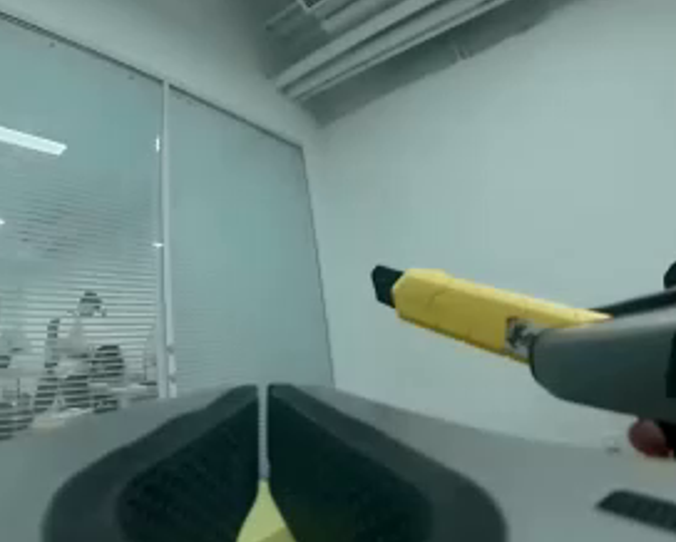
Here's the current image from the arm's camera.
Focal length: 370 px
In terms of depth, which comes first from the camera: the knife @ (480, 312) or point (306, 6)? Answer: The knife @ (480, 312).
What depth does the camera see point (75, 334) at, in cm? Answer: 96.6 cm.
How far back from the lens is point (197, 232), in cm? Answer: 142.9 cm.
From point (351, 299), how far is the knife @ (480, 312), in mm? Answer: 2023 mm.
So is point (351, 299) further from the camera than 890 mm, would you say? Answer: Yep.
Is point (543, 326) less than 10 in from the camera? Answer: Yep.
